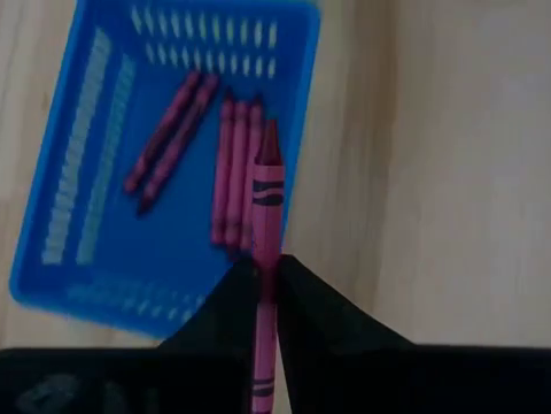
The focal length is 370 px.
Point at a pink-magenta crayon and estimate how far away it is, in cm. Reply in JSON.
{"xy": [229, 102], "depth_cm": 20.8}
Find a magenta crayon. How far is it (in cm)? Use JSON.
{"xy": [185, 92], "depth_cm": 21.0}
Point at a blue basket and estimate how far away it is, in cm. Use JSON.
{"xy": [122, 270], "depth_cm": 20.7}
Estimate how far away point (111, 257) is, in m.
0.211
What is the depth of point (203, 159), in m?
0.213
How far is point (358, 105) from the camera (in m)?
0.209
